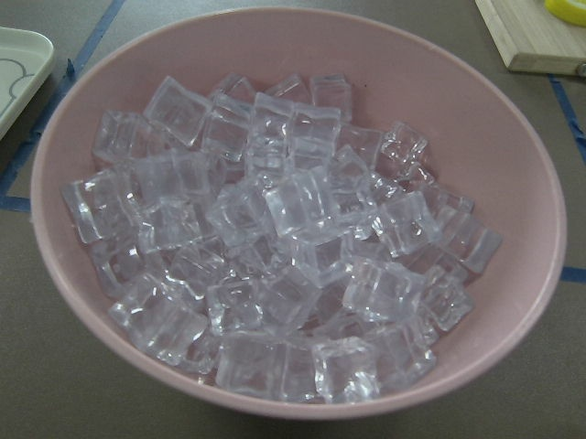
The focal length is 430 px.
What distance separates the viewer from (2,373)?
19.9cm

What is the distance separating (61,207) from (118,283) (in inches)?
1.37

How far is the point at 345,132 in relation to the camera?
22.8cm

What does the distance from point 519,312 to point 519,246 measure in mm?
43

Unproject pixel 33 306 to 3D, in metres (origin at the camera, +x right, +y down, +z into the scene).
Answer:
(-0.134, 0.044, 0.219)

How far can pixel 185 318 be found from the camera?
0.155 metres

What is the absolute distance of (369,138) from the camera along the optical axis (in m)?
0.231

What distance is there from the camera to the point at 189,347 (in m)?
0.155

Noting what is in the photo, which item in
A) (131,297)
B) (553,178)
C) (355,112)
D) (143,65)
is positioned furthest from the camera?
(355,112)

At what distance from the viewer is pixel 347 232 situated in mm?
188

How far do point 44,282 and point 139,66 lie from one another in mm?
125

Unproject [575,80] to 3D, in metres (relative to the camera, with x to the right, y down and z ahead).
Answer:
(0.252, -0.126, 0.378)

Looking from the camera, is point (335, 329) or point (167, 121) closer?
point (335, 329)

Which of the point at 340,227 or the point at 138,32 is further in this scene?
the point at 138,32

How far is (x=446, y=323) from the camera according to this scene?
17.4cm

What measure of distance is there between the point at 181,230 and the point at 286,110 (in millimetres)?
87

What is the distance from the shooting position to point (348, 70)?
24.0 cm

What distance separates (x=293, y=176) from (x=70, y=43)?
0.876ft

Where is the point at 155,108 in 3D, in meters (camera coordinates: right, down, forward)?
(-0.065, -0.054, 0.202)

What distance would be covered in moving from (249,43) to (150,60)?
5.4 centimetres

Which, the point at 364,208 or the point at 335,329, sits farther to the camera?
the point at 364,208

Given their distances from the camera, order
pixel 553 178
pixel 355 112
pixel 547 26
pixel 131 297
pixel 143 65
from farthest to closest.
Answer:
pixel 547 26 > pixel 355 112 > pixel 143 65 > pixel 553 178 > pixel 131 297

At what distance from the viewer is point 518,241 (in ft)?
0.580
